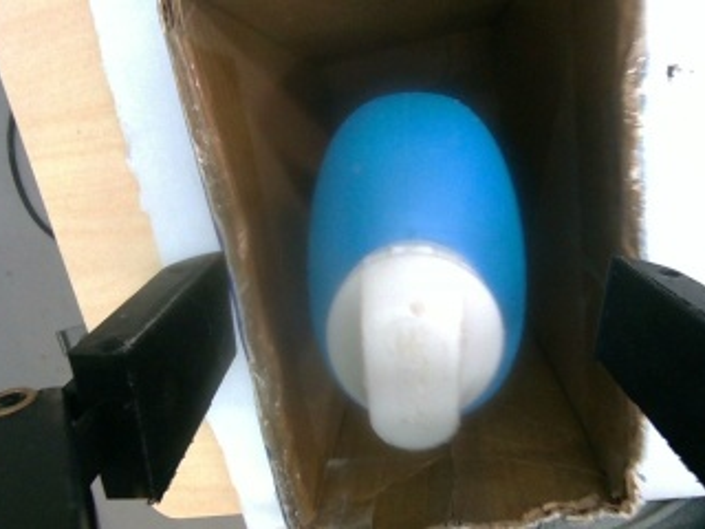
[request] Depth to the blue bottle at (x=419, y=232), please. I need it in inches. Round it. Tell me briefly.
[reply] In this image, the depth of the blue bottle at (x=419, y=232) is roughly 4 inches.
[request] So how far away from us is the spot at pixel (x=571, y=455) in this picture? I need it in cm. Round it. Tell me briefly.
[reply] The spot at pixel (x=571, y=455) lies at roughly 14 centimeters from the camera.
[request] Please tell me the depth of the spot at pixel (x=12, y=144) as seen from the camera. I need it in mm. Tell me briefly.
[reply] In camera coordinates, the spot at pixel (x=12, y=144) has a depth of 1029 millimeters.
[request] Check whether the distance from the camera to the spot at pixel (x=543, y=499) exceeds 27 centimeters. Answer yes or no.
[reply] No
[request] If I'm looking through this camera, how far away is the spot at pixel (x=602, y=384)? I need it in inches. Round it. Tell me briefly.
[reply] The spot at pixel (x=602, y=384) sits 5 inches from the camera.
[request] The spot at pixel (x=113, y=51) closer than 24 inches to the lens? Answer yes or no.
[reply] Yes
